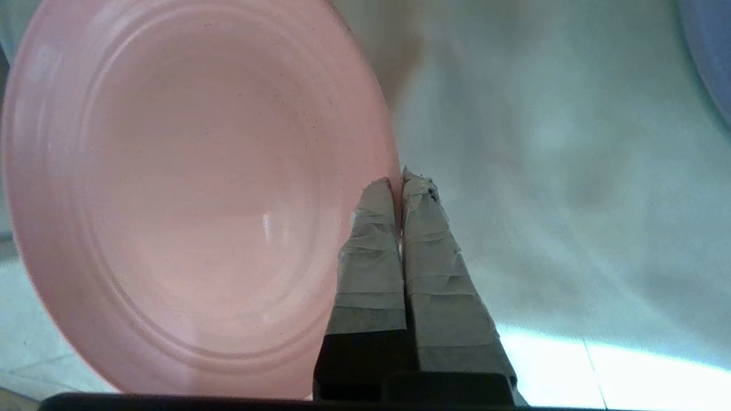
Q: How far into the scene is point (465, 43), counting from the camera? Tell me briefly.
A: About 163 millimetres.
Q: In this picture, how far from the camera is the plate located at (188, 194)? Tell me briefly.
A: About 185 millimetres from the camera.
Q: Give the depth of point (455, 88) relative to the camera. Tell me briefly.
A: About 169 millimetres from the camera.
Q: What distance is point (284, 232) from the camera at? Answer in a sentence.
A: That's 177 millimetres.
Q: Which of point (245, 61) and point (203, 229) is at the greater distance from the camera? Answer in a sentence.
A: I'd go with point (203, 229).
